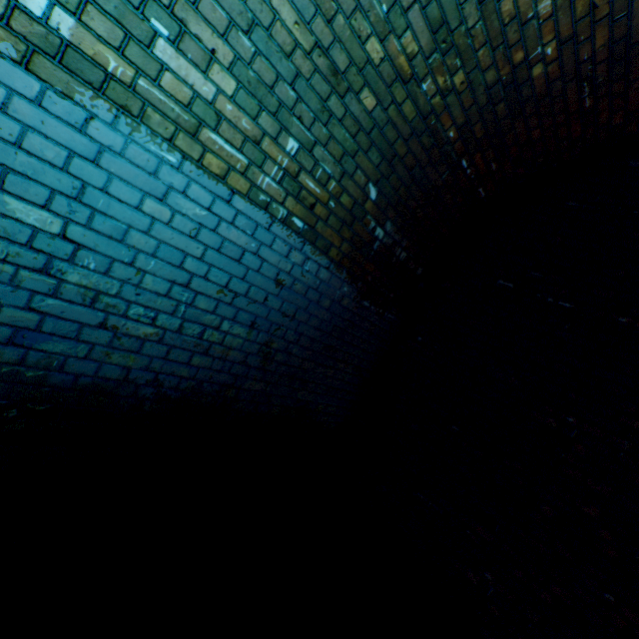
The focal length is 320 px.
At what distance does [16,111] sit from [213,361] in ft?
5.00

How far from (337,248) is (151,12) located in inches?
64.1

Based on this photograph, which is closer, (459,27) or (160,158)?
(160,158)

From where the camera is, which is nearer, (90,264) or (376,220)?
(90,264)

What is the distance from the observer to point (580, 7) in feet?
6.57

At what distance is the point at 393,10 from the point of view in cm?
183

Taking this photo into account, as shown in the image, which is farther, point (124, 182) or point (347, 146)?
point (347, 146)

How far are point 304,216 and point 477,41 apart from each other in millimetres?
1578

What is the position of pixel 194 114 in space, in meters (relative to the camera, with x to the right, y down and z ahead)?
(-0.63, -1.03, 1.61)

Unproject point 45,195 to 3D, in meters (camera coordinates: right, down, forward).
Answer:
(-1.19, -0.54, 1.38)

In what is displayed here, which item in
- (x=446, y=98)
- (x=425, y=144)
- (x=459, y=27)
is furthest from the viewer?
(x=425, y=144)

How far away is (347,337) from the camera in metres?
3.01

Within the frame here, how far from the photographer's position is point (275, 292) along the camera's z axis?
7.58 ft

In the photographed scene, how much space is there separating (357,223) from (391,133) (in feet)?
2.17

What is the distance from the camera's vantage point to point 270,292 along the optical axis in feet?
7.50

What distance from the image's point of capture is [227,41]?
1561 millimetres

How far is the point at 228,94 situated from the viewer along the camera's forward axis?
1661 millimetres

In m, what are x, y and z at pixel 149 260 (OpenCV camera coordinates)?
(-0.92, -0.32, 1.73)

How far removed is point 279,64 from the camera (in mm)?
1733

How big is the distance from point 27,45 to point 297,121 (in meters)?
1.21

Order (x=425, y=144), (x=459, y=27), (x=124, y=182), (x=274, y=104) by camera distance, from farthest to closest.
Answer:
(x=425, y=144) → (x=459, y=27) → (x=274, y=104) → (x=124, y=182)

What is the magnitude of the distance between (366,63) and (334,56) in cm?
23

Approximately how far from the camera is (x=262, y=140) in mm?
1854
